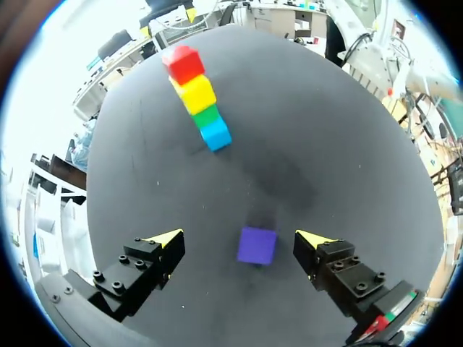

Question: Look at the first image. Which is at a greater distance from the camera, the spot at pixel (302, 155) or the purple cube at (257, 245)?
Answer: the spot at pixel (302, 155)

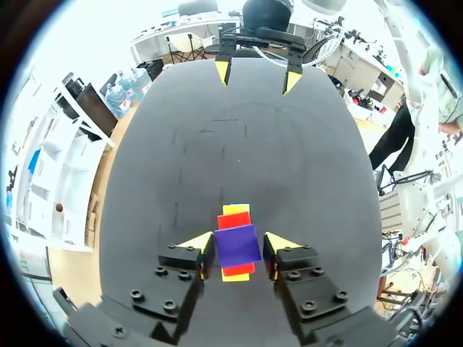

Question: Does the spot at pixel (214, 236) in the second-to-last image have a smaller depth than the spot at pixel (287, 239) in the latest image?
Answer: yes

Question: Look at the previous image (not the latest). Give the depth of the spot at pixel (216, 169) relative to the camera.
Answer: approximately 0.188m

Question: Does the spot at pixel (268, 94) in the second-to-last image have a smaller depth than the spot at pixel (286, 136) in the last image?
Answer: yes

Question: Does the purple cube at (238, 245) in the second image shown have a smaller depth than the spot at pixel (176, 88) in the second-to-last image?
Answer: yes

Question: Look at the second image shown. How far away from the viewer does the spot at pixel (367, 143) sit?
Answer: approximately 1.257m

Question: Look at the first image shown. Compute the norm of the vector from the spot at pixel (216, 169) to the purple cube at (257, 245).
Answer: approximately 0.104m

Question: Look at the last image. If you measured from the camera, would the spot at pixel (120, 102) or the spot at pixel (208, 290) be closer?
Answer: the spot at pixel (208, 290)

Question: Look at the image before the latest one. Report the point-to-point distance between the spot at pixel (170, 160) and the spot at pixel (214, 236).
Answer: approximately 0.125m

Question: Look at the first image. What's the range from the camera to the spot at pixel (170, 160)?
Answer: approximately 0.205m

